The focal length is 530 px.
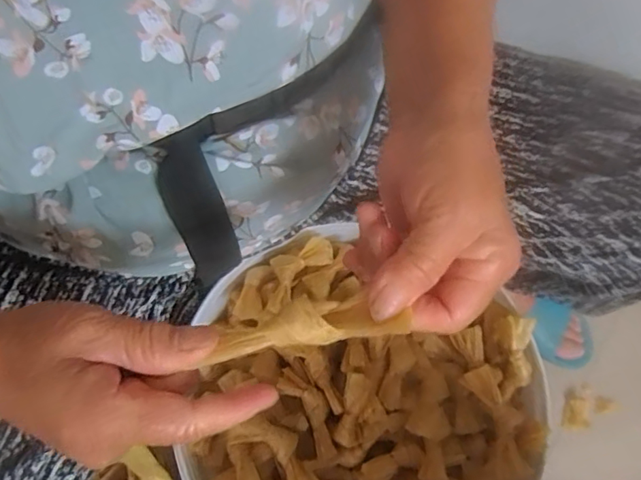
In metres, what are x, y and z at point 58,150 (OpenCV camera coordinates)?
(-0.130, -0.044, 0.264)

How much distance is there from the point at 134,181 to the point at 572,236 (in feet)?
0.946

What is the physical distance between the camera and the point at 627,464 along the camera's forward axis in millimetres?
679

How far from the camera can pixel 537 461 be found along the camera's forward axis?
380mm

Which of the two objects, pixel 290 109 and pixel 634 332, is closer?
pixel 290 109

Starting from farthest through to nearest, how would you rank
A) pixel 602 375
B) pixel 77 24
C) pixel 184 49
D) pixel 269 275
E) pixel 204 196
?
pixel 602 375
pixel 269 275
pixel 204 196
pixel 184 49
pixel 77 24

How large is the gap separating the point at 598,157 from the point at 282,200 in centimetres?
20.1

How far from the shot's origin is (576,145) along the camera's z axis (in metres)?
0.339

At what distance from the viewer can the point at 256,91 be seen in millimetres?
277

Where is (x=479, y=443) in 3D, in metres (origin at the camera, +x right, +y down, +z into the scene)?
(0.121, 0.156, 0.406)

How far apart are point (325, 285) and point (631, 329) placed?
0.530 m

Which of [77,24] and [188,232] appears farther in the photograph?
[188,232]

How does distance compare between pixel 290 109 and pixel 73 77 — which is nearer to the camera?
pixel 73 77

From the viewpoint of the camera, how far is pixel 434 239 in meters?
0.232

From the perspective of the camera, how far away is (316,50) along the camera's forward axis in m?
0.281

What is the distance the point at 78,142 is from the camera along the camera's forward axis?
0.265m

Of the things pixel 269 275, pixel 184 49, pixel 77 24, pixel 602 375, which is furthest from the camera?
pixel 602 375

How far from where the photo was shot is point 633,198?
331mm

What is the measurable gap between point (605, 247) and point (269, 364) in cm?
26.2

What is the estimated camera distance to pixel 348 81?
34.0cm

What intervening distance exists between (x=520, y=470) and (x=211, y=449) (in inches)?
8.96

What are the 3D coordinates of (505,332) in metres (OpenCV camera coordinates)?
(0.144, 0.072, 0.412)

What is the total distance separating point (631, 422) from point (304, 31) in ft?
2.272
